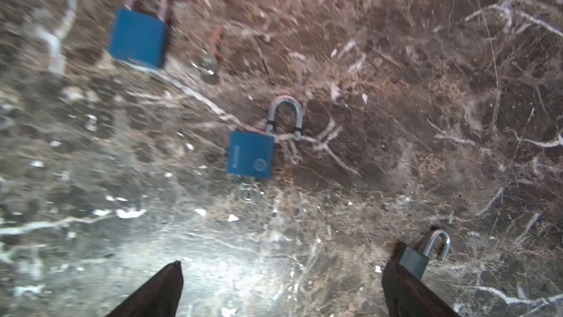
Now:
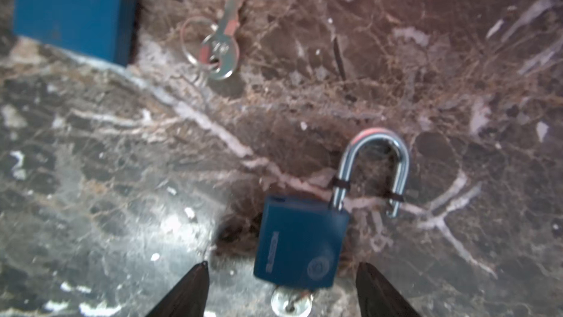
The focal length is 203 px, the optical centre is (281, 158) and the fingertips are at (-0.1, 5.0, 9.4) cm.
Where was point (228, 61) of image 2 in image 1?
[212, 66]
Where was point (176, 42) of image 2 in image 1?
[185, 58]
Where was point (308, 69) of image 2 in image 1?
[250, 71]
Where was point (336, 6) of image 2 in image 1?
[261, 43]
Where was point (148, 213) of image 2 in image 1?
[165, 148]
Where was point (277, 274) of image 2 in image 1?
[239, 168]
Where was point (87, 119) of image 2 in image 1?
[135, 96]
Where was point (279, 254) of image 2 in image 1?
[239, 157]
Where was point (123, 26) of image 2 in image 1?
[161, 48]
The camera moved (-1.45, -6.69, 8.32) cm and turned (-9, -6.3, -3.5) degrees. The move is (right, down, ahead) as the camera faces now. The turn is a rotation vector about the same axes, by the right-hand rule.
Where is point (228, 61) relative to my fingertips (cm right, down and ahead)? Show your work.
In image 1: (212, 66)
Lens distortion: small, but non-square pixels can throw off triangulation
Depth: about 8.2 cm
Right of the camera: about -2.1 cm
Down from the camera: about -3.7 cm
Offset = (right, down, depth) - fingertips = (-2.1, -3.7, 8.2) - (-0.1, 5.0, 9.4) = (-2.0, -8.7, -1.2) cm
Between the fingers? no
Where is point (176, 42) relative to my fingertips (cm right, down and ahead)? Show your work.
In image 1: (185, 58)
Lens distortion: small
With the camera's turn undone = (185, 58) rotated by (9, 6.3, 3.5) degrees = (211, 15)
Shift in x = 211 - 176 = 35 px
Pixels from centre = 211 - 281 = -70 px
Depth = (focal length * move right - pixels from centre * move ahead) / shift = (203 * (-1.45) - (-70) * 8.32) / 35 = (-294.35 - (-582.4)) / 35 = 288.05 / 35 = 8.2 cm
Right of the camera: about -4.3 cm
Down from the camera: about -4.4 cm
Offset = (right, down, depth) - fingertips = (-4.3, -4.4, 8.2) - (-0.1, 5.0, 9.4) = (-4.2, -9.4, -1.2) cm
Between the fingers? no
